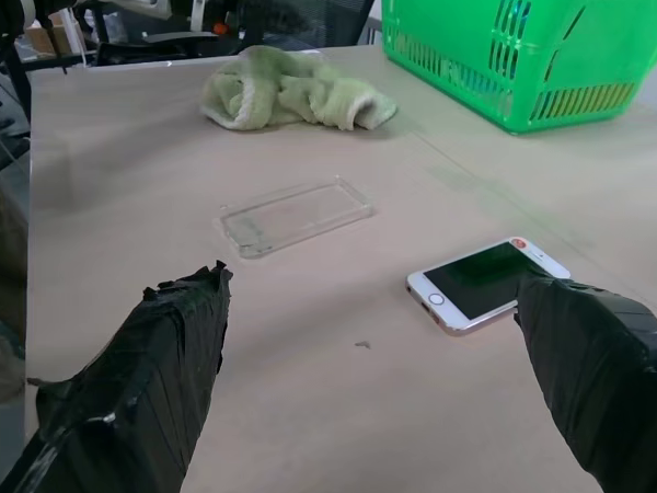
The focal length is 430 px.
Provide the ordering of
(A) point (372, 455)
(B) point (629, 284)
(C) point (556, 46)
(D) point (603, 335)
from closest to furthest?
1. (D) point (603, 335)
2. (A) point (372, 455)
3. (B) point (629, 284)
4. (C) point (556, 46)

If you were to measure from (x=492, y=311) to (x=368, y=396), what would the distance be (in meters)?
0.100

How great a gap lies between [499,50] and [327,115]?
0.680 feet

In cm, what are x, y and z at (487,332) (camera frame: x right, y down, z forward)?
(9.5, 5.2, 25.8)

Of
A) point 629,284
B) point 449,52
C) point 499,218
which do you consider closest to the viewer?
point 629,284

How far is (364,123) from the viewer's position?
1.567ft

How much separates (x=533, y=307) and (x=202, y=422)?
72 mm

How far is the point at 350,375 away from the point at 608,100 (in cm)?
50.1

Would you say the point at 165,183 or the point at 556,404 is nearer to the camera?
the point at 556,404

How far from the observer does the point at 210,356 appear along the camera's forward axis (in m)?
0.087

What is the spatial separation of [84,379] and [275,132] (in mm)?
427

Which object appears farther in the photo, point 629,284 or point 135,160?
point 135,160

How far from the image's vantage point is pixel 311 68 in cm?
50.9

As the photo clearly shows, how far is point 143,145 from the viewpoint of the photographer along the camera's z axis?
16.97 inches

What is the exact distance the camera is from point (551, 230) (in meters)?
0.349

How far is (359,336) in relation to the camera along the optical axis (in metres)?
0.254

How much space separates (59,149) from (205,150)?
14.2 centimetres

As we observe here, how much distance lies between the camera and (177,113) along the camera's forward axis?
19.29 inches

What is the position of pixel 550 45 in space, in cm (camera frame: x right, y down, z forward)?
(22.4, -20.3, 43.5)

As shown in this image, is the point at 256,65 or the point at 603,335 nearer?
the point at 603,335

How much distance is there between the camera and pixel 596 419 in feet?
0.228

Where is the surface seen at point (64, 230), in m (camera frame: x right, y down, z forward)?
(-0.201, -0.012, 0.327)

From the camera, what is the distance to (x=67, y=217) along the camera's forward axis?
13.35 inches
